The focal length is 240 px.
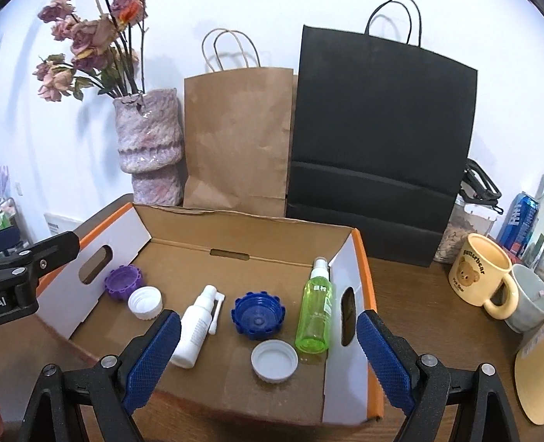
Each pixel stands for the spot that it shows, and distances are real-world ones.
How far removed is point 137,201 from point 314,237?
35.1cm

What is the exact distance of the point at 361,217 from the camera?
32.9cm

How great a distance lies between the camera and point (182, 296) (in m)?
0.26

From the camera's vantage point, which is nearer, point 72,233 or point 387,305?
point 72,233

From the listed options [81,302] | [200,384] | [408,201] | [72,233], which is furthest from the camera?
[408,201]

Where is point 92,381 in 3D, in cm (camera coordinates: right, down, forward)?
(-5.7, 4.8, 4.5)

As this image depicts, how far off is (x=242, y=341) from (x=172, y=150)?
1.135 ft

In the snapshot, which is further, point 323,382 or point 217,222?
point 217,222

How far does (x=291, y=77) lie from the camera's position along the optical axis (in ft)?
1.05

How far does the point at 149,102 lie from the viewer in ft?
1.07

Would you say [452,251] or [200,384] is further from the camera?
[452,251]

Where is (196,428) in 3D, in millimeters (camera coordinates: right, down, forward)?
(-62, 166, 131)

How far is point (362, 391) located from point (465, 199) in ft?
1.00

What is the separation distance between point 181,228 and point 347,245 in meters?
0.23

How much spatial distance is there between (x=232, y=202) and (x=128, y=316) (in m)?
0.25

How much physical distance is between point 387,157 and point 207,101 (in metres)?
0.30

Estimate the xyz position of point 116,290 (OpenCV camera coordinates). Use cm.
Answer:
(-18.7, 7.8, 23.3)

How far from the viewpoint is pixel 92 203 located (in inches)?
24.87

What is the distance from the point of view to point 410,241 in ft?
1.05

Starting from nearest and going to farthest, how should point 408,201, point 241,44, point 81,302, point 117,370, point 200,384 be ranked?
1. point 117,370
2. point 200,384
3. point 81,302
4. point 408,201
5. point 241,44

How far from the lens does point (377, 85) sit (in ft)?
0.81

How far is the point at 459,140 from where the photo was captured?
0.24 metres

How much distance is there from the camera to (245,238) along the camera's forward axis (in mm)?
317
